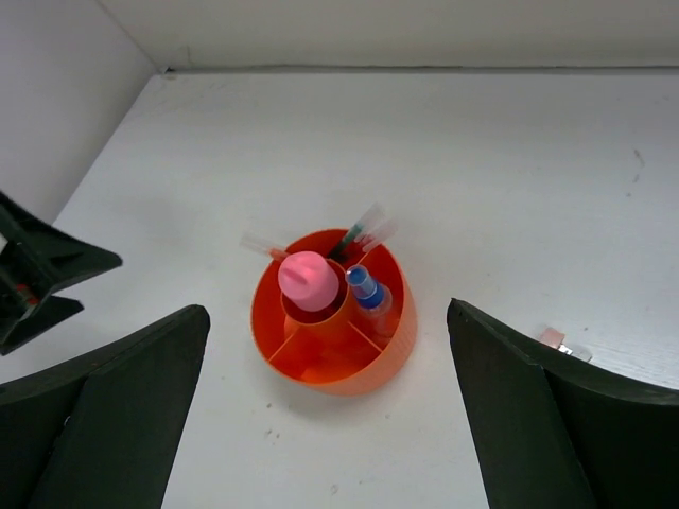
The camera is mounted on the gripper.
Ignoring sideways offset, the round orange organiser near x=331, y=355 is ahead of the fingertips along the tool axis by 4.4 inches.
